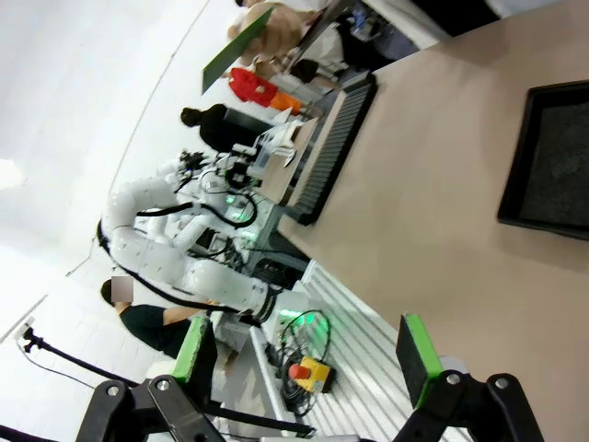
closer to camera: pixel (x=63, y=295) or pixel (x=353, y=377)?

pixel (x=353, y=377)

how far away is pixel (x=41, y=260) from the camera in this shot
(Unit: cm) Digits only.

385.7

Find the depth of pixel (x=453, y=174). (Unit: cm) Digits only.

47.4

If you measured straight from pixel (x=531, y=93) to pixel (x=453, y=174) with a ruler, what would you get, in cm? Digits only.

18.4

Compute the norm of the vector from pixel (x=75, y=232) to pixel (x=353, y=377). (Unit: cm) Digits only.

548.7

